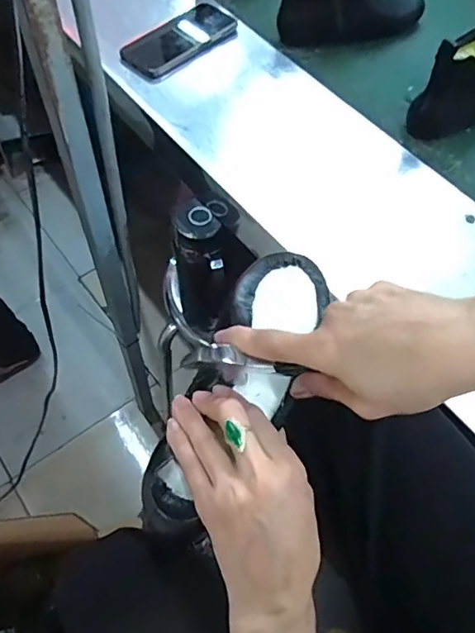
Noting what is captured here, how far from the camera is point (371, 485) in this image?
474 mm

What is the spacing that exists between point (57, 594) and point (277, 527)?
709mm

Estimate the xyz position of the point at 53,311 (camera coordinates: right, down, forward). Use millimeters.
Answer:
(-473, -12, 1351)

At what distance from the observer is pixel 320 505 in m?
0.51

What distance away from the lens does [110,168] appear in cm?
64.5

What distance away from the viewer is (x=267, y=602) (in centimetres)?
28.9

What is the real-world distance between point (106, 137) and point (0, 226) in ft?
3.61

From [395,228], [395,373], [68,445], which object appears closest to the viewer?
[395,373]

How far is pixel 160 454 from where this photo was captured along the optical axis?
35.0 cm

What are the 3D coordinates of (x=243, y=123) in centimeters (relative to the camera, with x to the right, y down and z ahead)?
(0.8, -26.1, 71.4)

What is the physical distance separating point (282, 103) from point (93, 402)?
890 millimetres

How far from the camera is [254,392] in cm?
37.4

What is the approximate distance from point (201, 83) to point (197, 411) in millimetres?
546

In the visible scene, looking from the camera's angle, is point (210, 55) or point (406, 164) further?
point (210, 55)

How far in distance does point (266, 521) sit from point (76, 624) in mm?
700

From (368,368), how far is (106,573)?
2.398 feet

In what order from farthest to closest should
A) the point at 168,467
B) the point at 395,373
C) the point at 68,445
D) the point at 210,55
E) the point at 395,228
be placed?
the point at 68,445 > the point at 210,55 > the point at 395,228 > the point at 168,467 > the point at 395,373

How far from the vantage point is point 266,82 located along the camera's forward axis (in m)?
0.74

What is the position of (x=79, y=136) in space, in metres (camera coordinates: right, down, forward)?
(-0.169, -0.193, 0.566)

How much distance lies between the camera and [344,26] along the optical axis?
819 millimetres

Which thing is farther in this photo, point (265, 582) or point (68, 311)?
point (68, 311)

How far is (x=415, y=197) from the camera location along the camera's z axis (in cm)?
65.8
